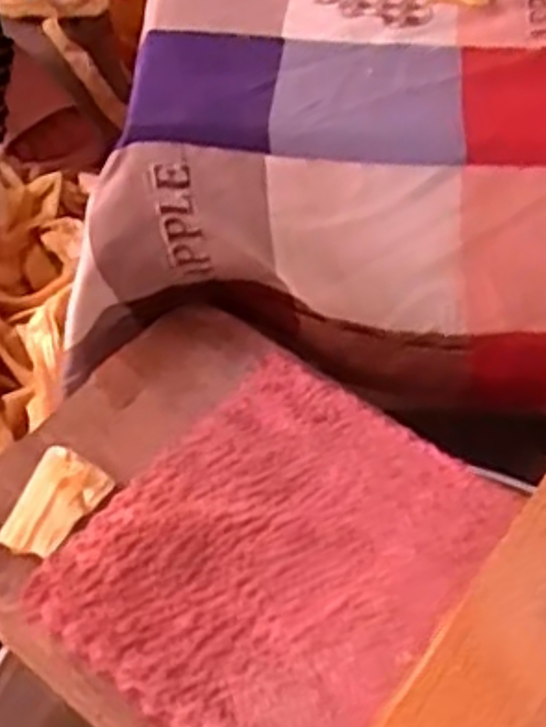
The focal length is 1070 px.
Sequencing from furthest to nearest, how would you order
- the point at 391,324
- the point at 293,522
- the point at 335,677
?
the point at 391,324 > the point at 293,522 > the point at 335,677

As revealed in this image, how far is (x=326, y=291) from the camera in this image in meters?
0.45

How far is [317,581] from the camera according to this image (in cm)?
39.6

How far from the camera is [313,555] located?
0.40m

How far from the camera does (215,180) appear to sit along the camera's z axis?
0.43 metres

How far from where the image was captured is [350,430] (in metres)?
0.44

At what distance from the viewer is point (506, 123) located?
0.43 metres

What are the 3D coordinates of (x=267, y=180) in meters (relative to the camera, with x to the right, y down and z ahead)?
(-0.002, -0.074, 0.425)

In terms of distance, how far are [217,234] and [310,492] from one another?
11.2 cm

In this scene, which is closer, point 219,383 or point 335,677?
point 335,677

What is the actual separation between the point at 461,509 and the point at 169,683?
127mm

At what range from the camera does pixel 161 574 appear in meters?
0.40

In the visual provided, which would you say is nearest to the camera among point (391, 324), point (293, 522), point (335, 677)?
point (335, 677)

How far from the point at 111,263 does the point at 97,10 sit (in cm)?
81.9

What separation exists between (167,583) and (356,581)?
0.225ft

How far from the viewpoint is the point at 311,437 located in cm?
43.6

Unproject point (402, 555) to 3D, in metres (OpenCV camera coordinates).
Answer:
(0.048, 0.071, 0.403)

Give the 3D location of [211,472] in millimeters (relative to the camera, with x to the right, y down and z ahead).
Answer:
(-24, 43, 423)

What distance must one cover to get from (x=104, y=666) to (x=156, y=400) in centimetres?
11.8

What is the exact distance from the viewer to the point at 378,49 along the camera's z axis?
459mm

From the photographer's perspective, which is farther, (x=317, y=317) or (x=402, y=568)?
(x=317, y=317)

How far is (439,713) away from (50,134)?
0.77 m

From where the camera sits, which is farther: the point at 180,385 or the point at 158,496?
the point at 180,385
